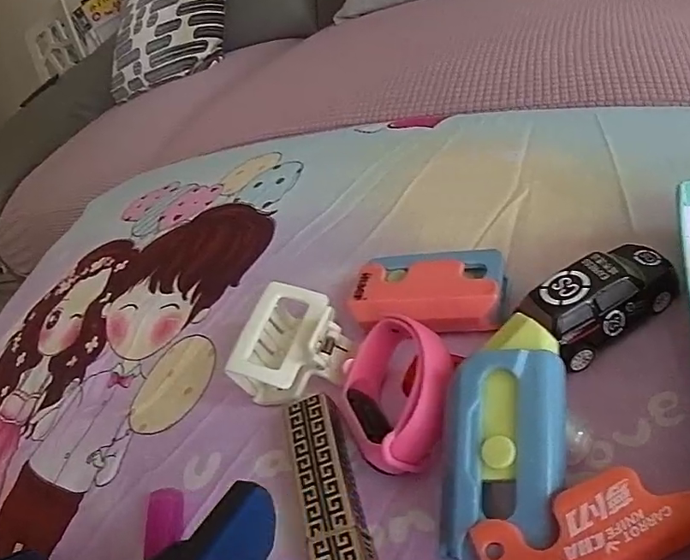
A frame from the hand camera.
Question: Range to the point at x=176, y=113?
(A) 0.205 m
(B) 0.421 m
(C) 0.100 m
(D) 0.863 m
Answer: (D)

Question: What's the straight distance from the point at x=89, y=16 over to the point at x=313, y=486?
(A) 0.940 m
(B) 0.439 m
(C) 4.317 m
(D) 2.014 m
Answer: (D)

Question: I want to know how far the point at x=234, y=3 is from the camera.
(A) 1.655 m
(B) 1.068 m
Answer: (B)

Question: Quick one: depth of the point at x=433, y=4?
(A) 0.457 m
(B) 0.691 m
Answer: (B)

